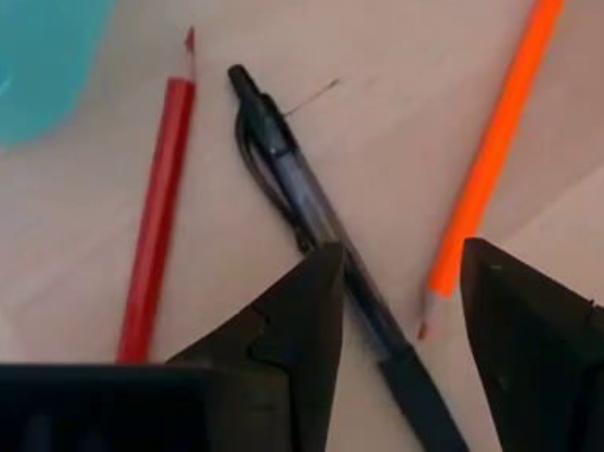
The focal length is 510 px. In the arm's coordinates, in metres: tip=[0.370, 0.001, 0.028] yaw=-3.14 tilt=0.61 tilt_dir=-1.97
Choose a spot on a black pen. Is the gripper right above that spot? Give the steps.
Black pen: at (301, 194)
Spot straight below the gripper: (349, 268)
Offset right in the image ~ -0.014 m
Offset up in the image ~ 0.020 m
Image right, in the arm's axes = (cos(yaw), sin(yaw)) = (cos(-3.14), sin(-3.14)) = (-1.000, -0.002)
Image up, in the arm's axes = (-sin(yaw), cos(yaw)) = (0.002, -1.000)
Move = offset right * image right + offset up * image up = -0.014 * (-1.000, -0.002) + 0.020 * (0.002, -1.000) = (0.014, -0.020) m
Target = tip + move = (0.370, 0.001) + (0.014, -0.020) = (0.384, -0.019) m
Length of the move = sqrt(0.014**2 + (-0.020)**2) = 0.024 m
Lined up (within 0.02 m)? 0.024 >= 0.02, so no
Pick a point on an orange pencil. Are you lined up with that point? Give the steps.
Orange pencil: at (515, 100)
Spot straight below the gripper: (349, 268)
Offset right in the image ~ 0.052 m
Offset up in the image ~ 0.052 m
Image right, in the arm's axes = (cos(yaw), sin(yaw)) = (cos(-3.14), sin(-3.14)) = (-1.000, -0.002)
Image up, in the arm's axes = (-sin(yaw), cos(yaw)) = (0.002, -1.000)
Move = offset right * image right + offset up * image up = 0.052 * (-1.000, -0.002) + 0.052 * (0.002, -1.000) = (-0.052, -0.052) m
Target = tip + move = (0.370, 0.001) + (-0.052, -0.052) = (0.318, -0.051) m
Length of the move = sqrt((-0.052)**2 + (-0.052)**2) = 0.074 m
Lined up (within 0.02 m)? 0.074 >= 0.02, so no
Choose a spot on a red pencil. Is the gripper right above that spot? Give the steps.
Red pencil: at (157, 216)
Spot straight below the gripper: (349, 268)
Offset right in the image ~ -0.052 m
Offset up in the image ~ 0.013 m
Image right, in the arm's axes = (cos(yaw), sin(yaw)) = (cos(-3.14), sin(-3.14)) = (-1.000, -0.002)
Image up, in the arm's axes = (-sin(yaw), cos(yaw)) = (0.002, -1.000)
Move = offset right * image right + offset up * image up = -0.052 * (-1.000, -0.002) + 0.013 * (0.002, -1.000) = (0.052, -0.013) m
Target = tip + move = (0.370, 0.001) + (0.052, -0.013) = (0.422, -0.012) m
Length of the move = sqrt(0.052**2 + (-0.013)**2) = 0.054 m
Lined up (within 0.02 m)? 0.054 >= 0.02, so no
